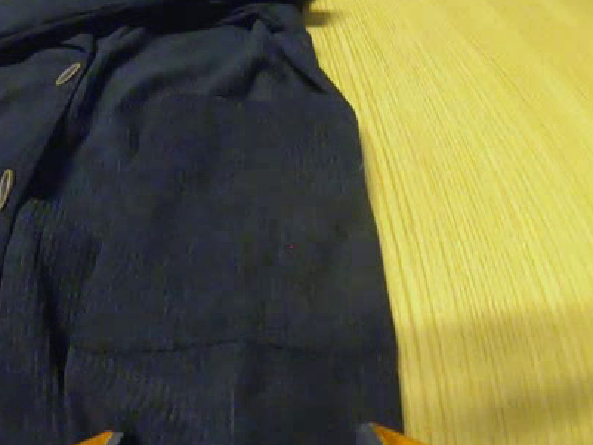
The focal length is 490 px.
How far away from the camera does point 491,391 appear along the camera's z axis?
0.513 feet

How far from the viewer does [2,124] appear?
0.257m

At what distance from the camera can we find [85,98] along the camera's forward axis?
10.16 inches

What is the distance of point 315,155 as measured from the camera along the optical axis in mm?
231

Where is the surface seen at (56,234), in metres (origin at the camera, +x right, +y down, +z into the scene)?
(-0.099, 0.004, 0.186)

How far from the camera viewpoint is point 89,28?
12.67 inches

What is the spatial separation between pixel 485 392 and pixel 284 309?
0.269ft

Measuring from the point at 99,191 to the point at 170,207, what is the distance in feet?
0.132

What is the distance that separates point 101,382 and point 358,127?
7.22 inches

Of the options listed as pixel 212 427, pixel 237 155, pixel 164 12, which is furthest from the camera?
pixel 164 12

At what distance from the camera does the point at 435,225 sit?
0.211 metres

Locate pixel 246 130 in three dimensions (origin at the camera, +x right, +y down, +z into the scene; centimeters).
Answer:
(-2.4, -5.3, 24.1)

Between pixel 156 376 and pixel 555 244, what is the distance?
18.3cm

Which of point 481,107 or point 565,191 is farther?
point 481,107

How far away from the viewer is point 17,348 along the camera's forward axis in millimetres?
149

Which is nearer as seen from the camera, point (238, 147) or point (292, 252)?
point (292, 252)

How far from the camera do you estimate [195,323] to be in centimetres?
16.7

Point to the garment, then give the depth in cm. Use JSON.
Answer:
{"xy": [176, 259], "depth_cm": 18.7}
